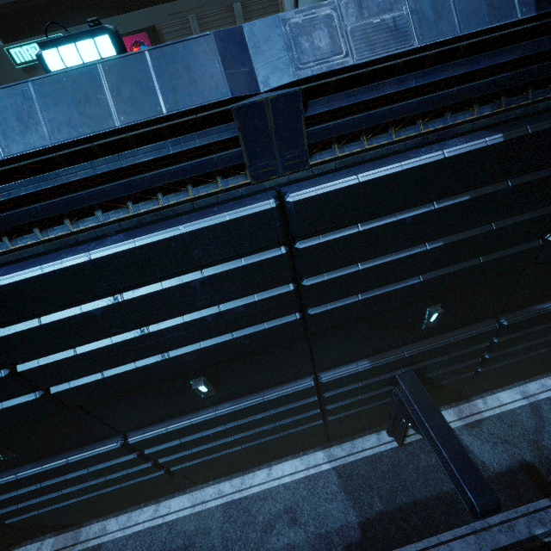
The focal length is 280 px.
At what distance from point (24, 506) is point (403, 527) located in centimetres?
1303

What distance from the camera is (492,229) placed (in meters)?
5.84

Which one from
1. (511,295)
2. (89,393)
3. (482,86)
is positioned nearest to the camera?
(482,86)

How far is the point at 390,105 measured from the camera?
437cm

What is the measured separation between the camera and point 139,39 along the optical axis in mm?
11297

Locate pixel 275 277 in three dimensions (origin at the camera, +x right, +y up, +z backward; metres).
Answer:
(-0.01, -0.04, -5.38)

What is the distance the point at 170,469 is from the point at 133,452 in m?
2.15

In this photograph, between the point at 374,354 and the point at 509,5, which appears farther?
the point at 374,354

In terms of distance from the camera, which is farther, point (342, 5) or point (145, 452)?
point (145, 452)

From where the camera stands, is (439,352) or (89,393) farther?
(439,352)

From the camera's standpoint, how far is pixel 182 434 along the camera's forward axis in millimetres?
8453

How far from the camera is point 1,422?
6301mm

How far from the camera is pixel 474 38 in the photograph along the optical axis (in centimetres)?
409

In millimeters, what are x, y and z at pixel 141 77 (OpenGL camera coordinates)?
(-1845, 2735, -3797)

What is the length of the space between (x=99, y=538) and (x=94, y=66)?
16.3 metres

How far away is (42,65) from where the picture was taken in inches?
173

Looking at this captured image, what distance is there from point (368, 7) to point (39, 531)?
64.4ft

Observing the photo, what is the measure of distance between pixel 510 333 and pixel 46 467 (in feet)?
48.5

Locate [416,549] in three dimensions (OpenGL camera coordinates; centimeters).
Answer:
(480, -935, -939)

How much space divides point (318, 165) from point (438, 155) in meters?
1.99

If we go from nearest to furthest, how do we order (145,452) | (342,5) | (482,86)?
(342,5) → (482,86) → (145,452)

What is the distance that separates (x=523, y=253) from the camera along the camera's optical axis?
6.57 m

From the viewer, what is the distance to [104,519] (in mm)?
11789
